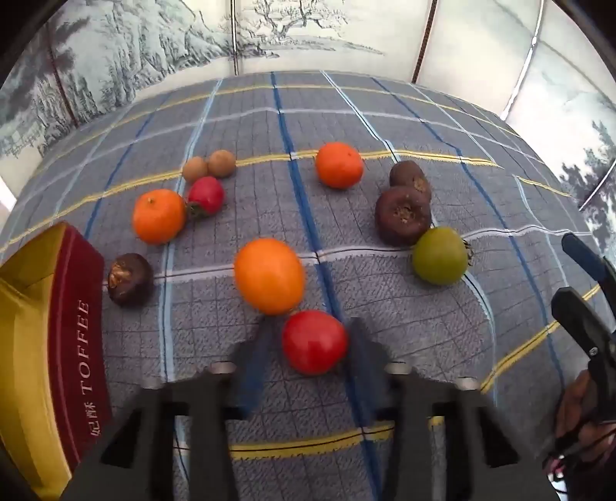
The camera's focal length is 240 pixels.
(1) What would you say the width of the orange fruit @ (269, 275) is? Use a full sentence.
Solution: The span of the orange fruit @ (269, 275) from edge to edge is 3.6 centimetres.
(2) What is the depth value of the dark brown fruit @ (129, 279)? Use a full sentence.
Solution: From the viewpoint of this photo, the dark brown fruit @ (129, 279) is 11.2 centimetres away.
(3) depth of the plaid-covered tabletop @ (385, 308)
Use a full sentence.
Solution: The camera is separated from the plaid-covered tabletop by 13.4 centimetres.
(4) Can you estimate how far the small red tomato-like fruit @ (315, 342) is from the orange fruit @ (269, 275)? Use a full sentence.
Solution: The straight-line distance between the orange fruit @ (269, 275) and the small red tomato-like fruit @ (315, 342) is 3.6 centimetres.
